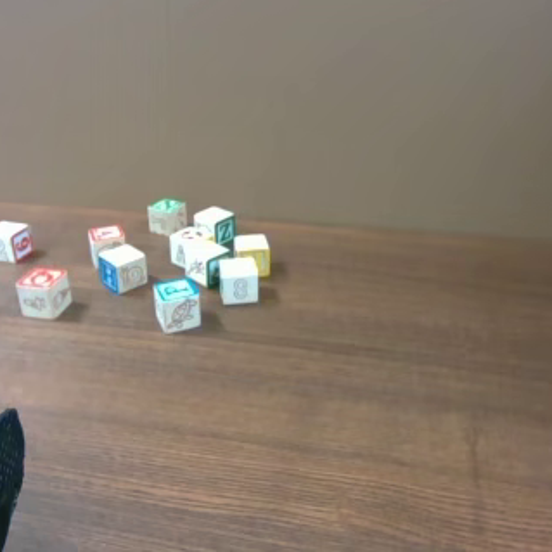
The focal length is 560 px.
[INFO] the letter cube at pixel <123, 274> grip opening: 40 millimetres
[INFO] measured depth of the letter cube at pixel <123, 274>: 480 millimetres
